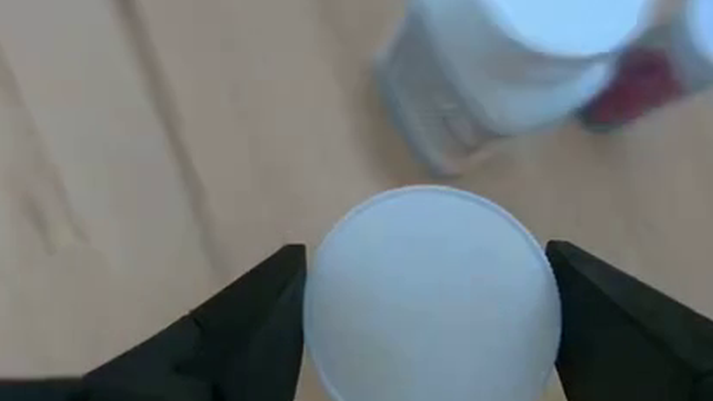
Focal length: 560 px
How far is the white cap at (431, 289) from the end of the gripper fingers? Use centimeters.
1.6
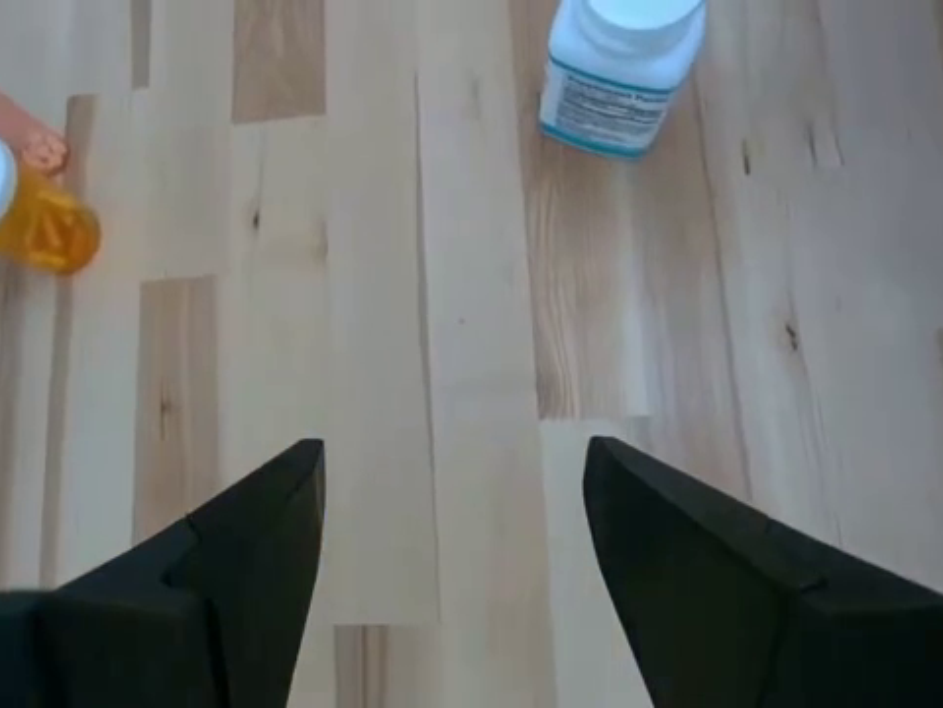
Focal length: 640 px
How far is the bottle at (623, 42) from the end of the gripper fingers? Use centimeters.
16.5
